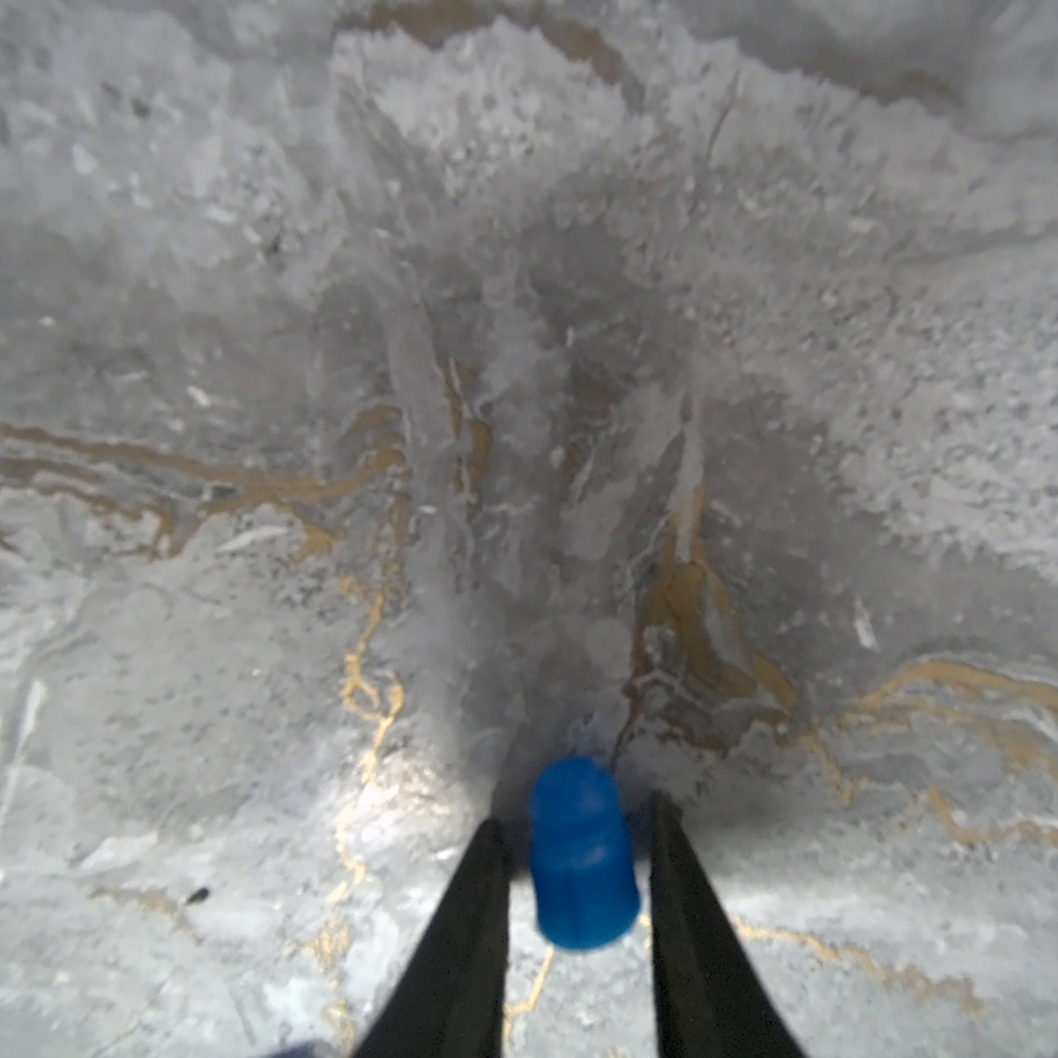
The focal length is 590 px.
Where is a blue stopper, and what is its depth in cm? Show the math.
Location: (582, 860)
Edge pixels: (529, 860), (633, 847)
Apparent size = sqrt((633 - 529)^2 + (860 - 847)^2) = 105 px
Physical size: about 1.5 cm
Distance = focal length * physical size / apparent size = 590 * 1.5 / 105 = 8.4 cm
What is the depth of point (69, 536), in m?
0.09
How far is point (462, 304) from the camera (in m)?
0.08
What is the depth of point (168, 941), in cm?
10.1
